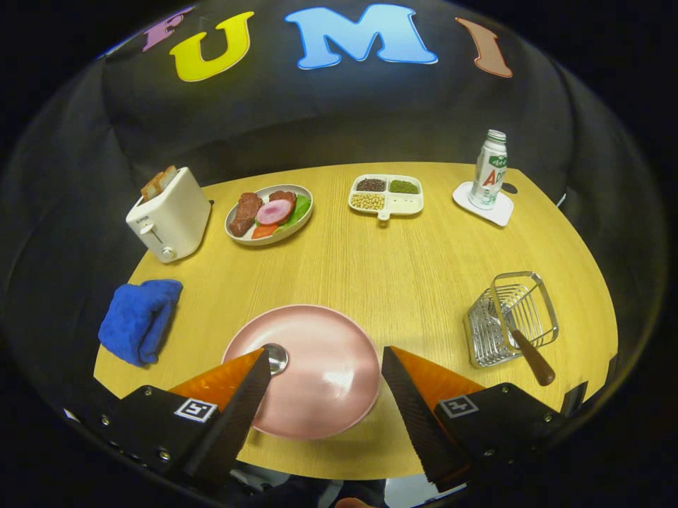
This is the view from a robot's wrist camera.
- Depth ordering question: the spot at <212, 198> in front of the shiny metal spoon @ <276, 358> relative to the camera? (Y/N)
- N.
